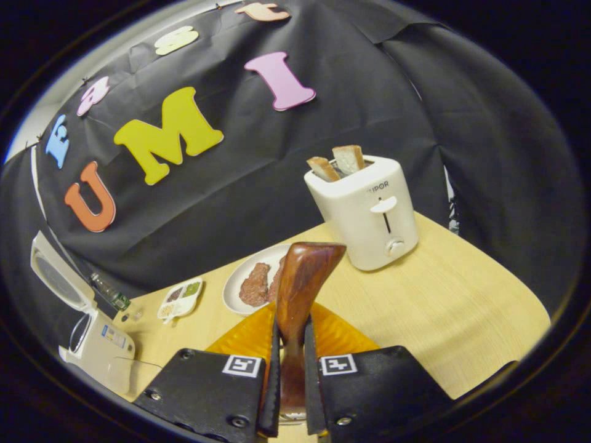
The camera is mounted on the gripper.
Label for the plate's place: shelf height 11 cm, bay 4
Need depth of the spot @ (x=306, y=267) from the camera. Roughly 0.088 m from the viewpoint.
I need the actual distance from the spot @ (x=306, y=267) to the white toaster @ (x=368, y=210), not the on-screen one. About 0.173 m, straight-line.
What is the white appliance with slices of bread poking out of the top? It is a toaster.
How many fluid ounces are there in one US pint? 16 fluid ounces
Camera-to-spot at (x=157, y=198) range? Somewhere near 0.622 m.
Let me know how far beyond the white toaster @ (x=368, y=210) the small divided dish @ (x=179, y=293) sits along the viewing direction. 0.218 m more distance.
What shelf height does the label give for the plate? 11 cm
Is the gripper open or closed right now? The gripper is closed around a brown wooden handle.
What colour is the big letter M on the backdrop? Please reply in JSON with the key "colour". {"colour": "yellow"}
